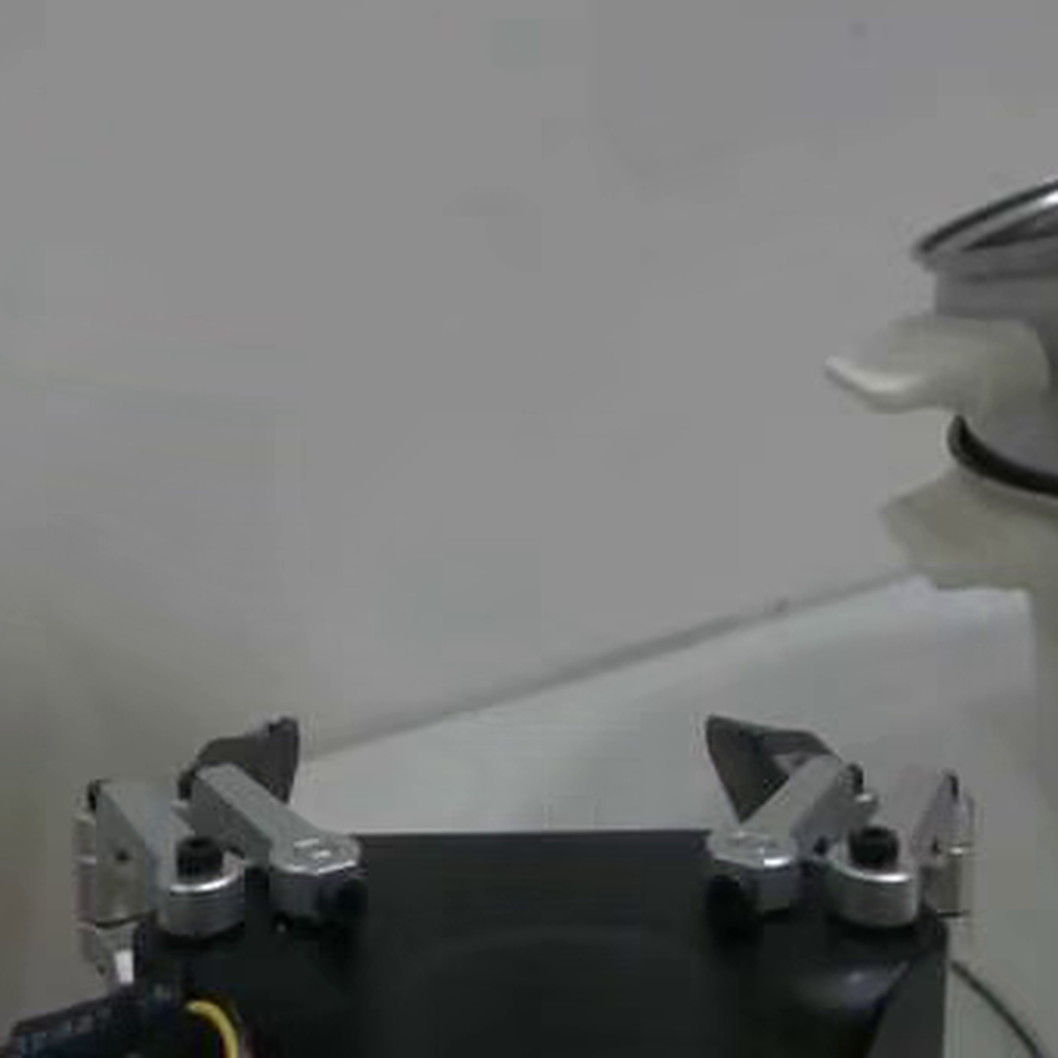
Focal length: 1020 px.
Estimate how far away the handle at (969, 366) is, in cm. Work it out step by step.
Real span ~ 6.5 cm
Opposite edges: (837, 357), (1047, 372)
Span in the image = sqrt((1047 - 837)**2 + (372 - 357)**2) = 211 px
Distance from the camera = focal length * real span / span in the image = 1020 * 6.5 / 211 = 31.4 cm
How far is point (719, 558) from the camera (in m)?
0.651
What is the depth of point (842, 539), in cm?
64.2
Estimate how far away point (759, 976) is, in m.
0.135
